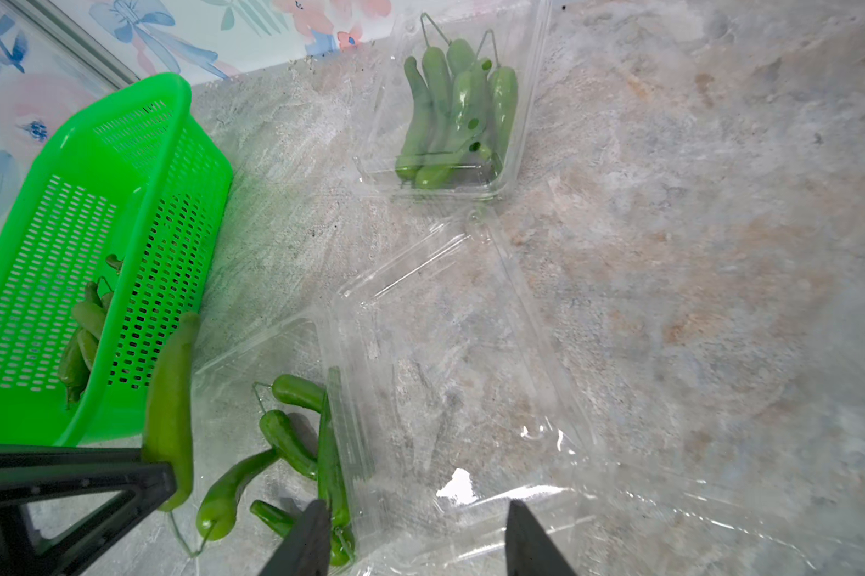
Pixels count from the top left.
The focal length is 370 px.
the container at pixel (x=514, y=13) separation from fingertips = 40.7 centimeters
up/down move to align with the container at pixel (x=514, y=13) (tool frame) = 16.5 centimeters up
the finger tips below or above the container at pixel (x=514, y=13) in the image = below
